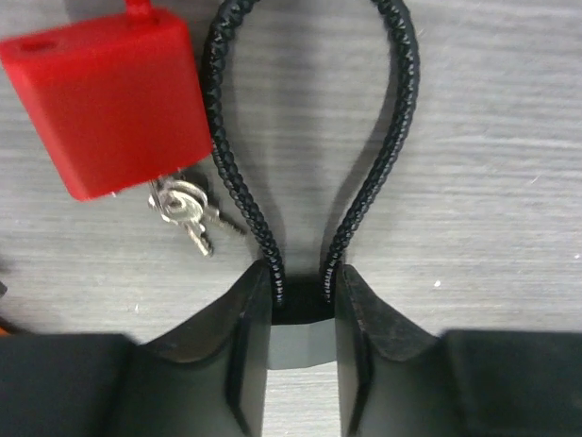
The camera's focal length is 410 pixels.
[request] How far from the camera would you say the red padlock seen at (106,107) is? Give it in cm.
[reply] 8.0 centimeters
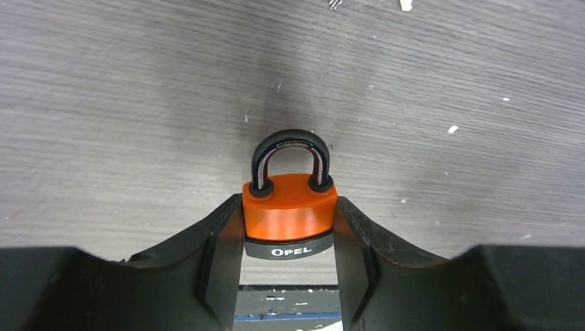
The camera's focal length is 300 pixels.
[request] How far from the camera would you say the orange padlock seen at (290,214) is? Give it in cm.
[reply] 12.8 centimeters
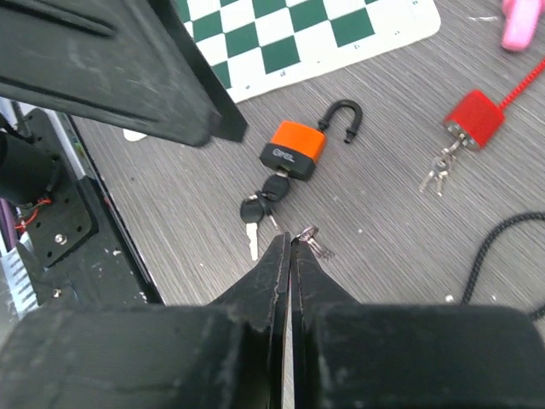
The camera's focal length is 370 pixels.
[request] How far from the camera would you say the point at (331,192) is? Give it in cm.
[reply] 30.7 centimeters
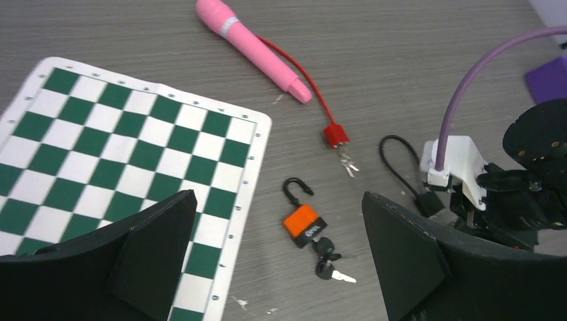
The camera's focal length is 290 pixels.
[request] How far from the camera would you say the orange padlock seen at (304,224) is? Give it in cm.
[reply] 37.2 centimeters
